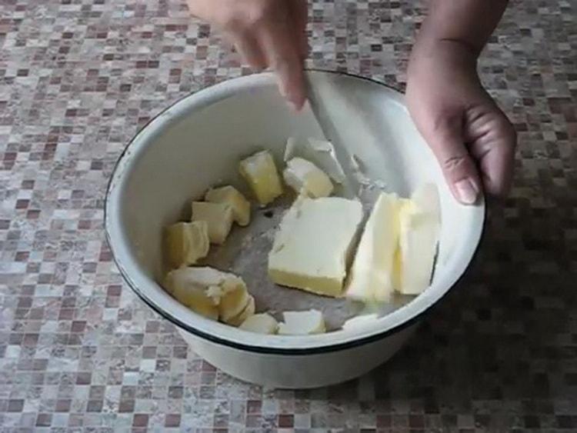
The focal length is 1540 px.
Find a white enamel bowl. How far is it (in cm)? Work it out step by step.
Position in the image: (213, 160)
Endpoints: (118, 163), (456, 280)
Span in pixels = sqrt((456 - 118)^2 + (280 - 163)^2) = 358 px
Real span: about 27.3 cm
Depth = focal length * real span / span in pixels = 1540 * 27.3 / 358 = 117.4 cm
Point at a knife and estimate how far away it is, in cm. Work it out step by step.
Position in the image: (334, 126)
Endpoints: (314, 71), (357, 195)
Span in pixels = sqrt((357 - 314)^2 + (195 - 71)^2) = 131 px
Real span: about 10.6 cm
Depth = focal length * real span / span in pixels = 1540 * 10.6 / 131 = 124.6 cm
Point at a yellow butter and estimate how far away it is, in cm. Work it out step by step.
Position in the image: (376, 254)
Endpoints: (365, 301), (389, 194)
Span in pixels = sqrt((389 - 365)^2 + (301 - 194)^2) = 110 px
Real span: about 8.3 cm
Depth = focal length * real span / span in pixels = 1540 * 8.3 / 110 = 116.2 cm
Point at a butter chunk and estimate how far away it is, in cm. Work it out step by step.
Position in the image: (418, 239)
Endpoints: (411, 294), (426, 184)
Span in pixels = sqrt((426 - 411)^2 + (294 - 184)^2) = 111 px
Real span: about 8.4 cm
Depth = focal length * real span / span in pixels = 1540 * 8.4 / 111 = 116.5 cm
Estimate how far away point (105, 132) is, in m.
1.32
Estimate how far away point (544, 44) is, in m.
1.39
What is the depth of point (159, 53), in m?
1.39
